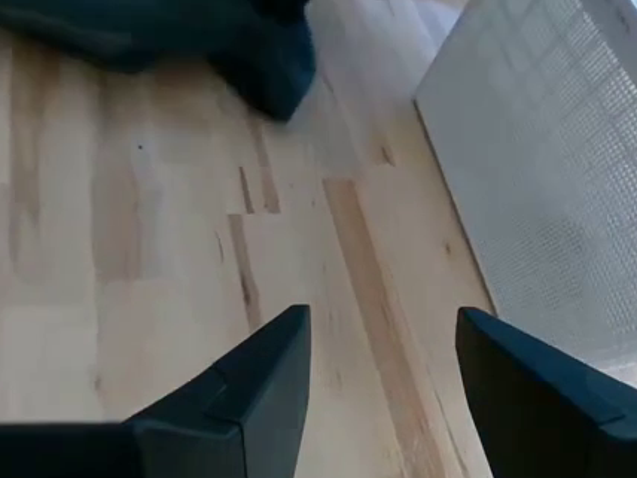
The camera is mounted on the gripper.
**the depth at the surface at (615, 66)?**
About 30.7 cm

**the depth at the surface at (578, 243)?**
About 34.6 cm

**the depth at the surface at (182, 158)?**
About 36.7 cm

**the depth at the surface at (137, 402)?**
About 27.5 cm

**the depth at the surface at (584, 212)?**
About 33.8 cm

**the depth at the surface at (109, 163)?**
About 34.2 cm

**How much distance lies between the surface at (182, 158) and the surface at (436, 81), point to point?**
About 25.2 cm

